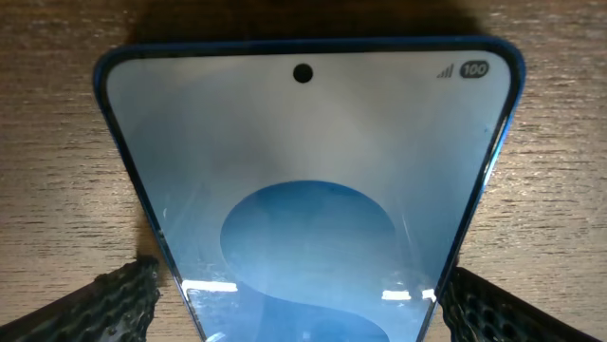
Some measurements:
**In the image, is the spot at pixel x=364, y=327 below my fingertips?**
yes

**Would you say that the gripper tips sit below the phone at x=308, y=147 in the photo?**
yes

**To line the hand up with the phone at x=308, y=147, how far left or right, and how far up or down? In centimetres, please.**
right 0.2cm, up 4.8cm

